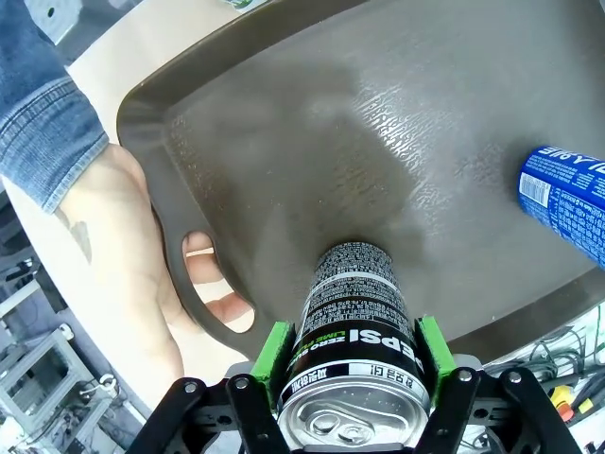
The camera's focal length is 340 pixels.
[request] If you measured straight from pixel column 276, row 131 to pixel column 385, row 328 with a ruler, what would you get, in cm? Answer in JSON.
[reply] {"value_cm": 13.9}
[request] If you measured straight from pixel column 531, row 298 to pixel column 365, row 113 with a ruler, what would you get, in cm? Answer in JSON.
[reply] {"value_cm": 19.4}
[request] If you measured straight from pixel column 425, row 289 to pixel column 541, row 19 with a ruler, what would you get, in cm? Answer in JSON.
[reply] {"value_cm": 21.2}
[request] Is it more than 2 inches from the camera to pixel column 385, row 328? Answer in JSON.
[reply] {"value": true}
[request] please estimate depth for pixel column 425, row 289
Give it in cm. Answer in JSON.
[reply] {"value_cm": 23.5}
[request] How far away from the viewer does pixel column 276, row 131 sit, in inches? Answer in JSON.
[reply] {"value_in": 8.1}
